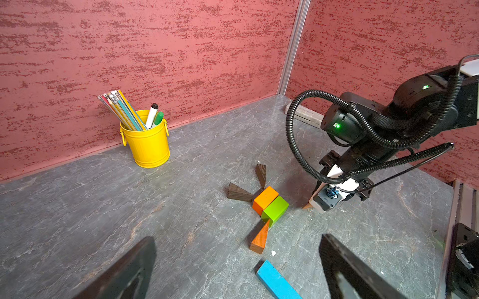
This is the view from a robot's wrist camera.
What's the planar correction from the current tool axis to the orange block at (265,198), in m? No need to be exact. right by 0.06 / down by 0.19
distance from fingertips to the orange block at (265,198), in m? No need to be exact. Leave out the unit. 0.31
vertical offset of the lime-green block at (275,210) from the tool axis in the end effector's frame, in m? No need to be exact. down by 0.19
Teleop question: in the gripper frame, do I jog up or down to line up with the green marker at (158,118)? down
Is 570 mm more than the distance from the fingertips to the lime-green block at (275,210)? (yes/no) Yes.
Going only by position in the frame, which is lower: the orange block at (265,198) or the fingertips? The fingertips.
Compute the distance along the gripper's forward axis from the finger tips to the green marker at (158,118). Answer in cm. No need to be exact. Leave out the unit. 35
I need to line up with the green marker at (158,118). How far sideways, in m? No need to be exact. left by 0.20
